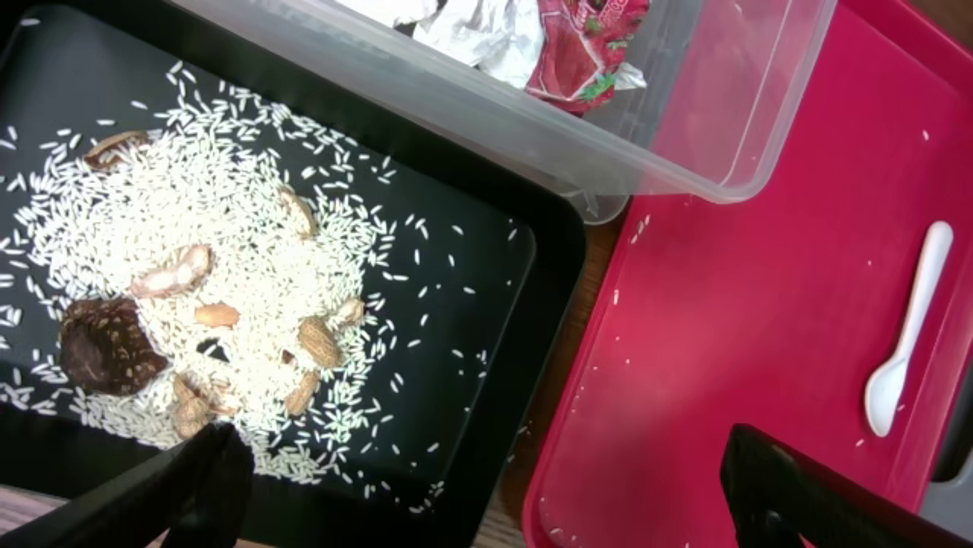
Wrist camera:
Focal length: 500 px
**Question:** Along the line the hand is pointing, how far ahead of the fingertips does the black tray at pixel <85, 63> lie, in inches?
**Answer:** About 6.1 inches.

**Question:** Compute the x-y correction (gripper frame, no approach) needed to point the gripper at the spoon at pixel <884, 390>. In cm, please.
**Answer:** To center the spoon at pixel <884, 390> on the tool axis, the gripper moves 27.3 centimetres to the right and 14.6 centimetres down.

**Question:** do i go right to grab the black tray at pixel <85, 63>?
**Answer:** No

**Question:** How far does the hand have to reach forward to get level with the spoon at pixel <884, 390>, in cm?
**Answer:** Around 19.7 centimetres to go.

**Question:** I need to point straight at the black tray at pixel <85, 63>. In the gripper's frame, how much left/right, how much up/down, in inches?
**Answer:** Shift 6.7 inches to the left and 2.4 inches up.

